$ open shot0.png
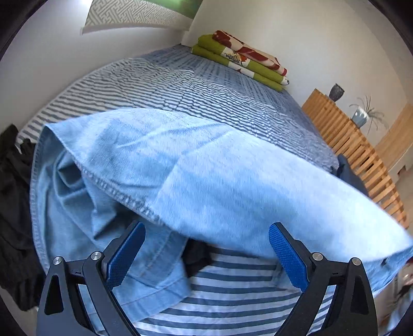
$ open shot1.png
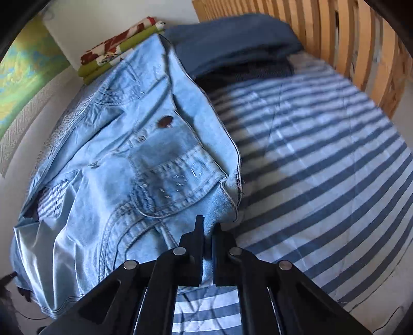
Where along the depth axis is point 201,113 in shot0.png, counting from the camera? About 17.3 inches from the camera.
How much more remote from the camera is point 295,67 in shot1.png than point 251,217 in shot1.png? Point 295,67 in shot1.png is 3.7 inches farther back.
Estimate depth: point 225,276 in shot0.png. 8.2 inches.
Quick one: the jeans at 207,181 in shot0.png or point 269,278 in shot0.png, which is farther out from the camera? Point 269,278 in shot0.png is the more distant one.
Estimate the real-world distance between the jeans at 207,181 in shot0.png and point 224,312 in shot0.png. The distance is about 7.8 inches.
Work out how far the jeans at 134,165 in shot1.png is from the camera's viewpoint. It's about 6.6 inches away.
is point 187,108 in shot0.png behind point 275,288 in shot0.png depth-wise Yes
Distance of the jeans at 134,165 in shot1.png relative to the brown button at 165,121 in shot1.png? approx 3.2 inches
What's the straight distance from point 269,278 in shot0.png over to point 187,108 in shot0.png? About 18.1 inches.
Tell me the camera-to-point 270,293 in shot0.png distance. Its depth is about 8.0 inches.
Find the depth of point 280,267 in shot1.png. Close to 2.4 inches.
